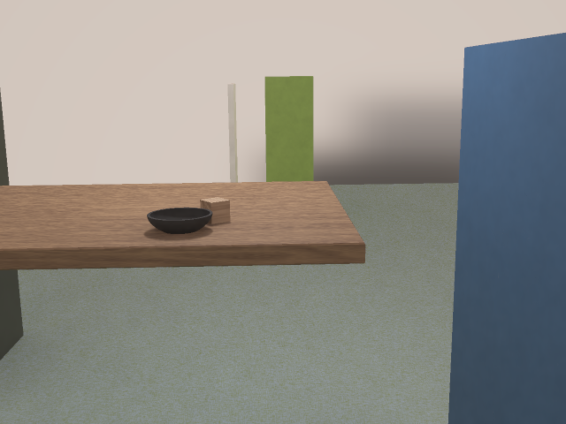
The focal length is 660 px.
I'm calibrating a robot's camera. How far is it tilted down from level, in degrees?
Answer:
12
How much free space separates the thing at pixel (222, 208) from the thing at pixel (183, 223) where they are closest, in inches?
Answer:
0.4
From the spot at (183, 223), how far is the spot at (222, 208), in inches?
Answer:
4.2
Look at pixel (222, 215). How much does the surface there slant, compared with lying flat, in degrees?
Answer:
90
